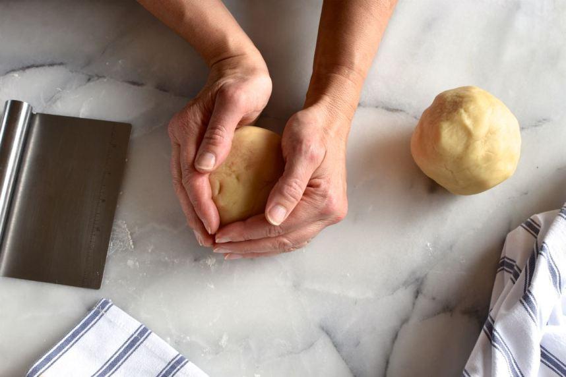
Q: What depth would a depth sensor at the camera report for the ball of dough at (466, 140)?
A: 664 mm
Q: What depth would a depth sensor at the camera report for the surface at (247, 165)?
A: 648 mm
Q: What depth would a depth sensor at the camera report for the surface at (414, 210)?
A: 730 mm
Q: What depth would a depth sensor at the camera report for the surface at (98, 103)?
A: 753 mm
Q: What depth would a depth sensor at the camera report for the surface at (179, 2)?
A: 702 mm
